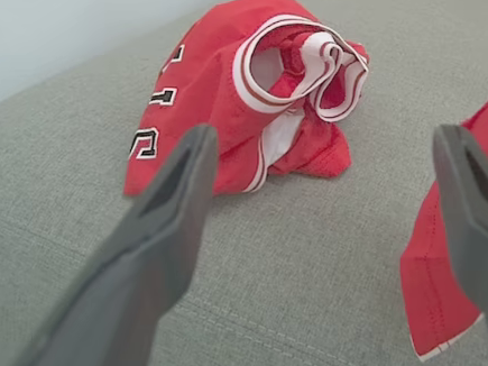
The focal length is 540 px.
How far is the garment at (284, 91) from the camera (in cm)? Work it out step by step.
Actual span ≈ 15.4 cm
Edges: (151, 93), (361, 90)
Apparent span = √((361 - 151)² + (93 - 90)²) = 210 px
Distance from the camera = focal length · actual span / apparent span = 540 · 15.4 / 210 = 39.6 cm
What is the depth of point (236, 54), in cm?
36.2
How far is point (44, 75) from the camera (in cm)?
67.8
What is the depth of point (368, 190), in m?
0.421
